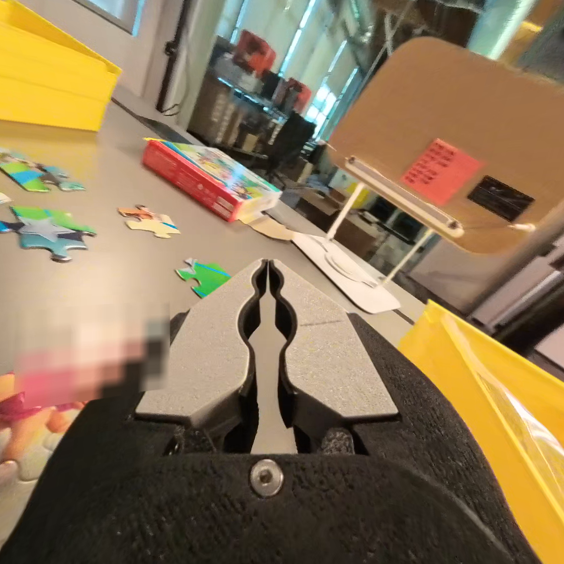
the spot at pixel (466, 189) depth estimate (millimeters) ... 425
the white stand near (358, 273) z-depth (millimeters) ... 554
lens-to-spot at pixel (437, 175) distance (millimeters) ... 441
